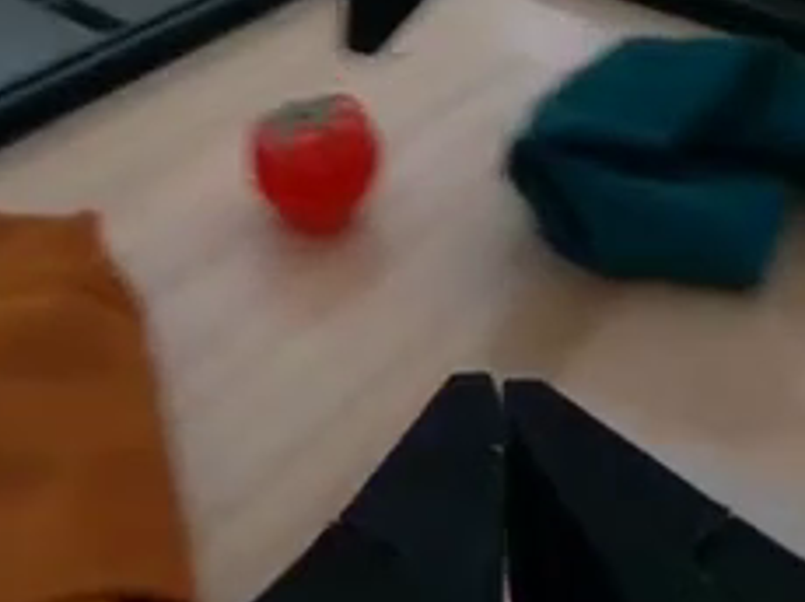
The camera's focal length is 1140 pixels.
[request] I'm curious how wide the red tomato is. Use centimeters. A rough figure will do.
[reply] about 5 cm
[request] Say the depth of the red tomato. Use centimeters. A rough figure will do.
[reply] about 44 cm
